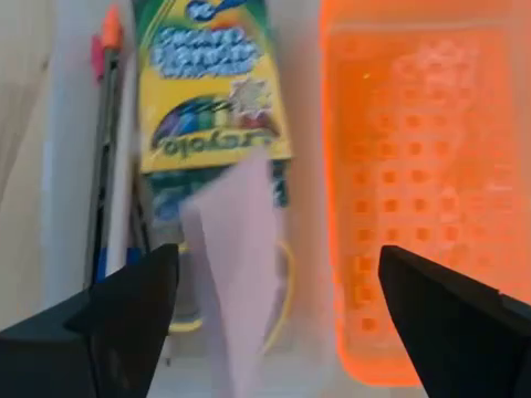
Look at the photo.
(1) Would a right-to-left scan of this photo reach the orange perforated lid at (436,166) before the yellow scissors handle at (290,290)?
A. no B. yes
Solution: B
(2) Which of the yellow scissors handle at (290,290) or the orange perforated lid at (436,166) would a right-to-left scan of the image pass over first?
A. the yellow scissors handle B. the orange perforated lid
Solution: B
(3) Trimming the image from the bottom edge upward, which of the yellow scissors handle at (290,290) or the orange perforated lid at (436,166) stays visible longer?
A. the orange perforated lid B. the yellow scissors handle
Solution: A
